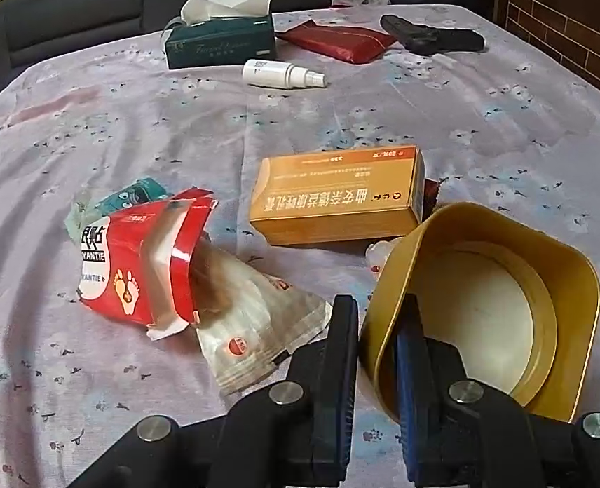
the surface at (405, 317) camera depth ... 105 millimeters
depth of the surface at (583, 219) ... 258 millimeters
the surface at (354, 130) camera depth ... 375 millimeters
distance camera to the surface at (46, 146) ... 412 millimeters
the surface at (97, 303) camera depth ... 232 millimeters
the surface at (123, 6) depth estimate ... 1330 millimeters
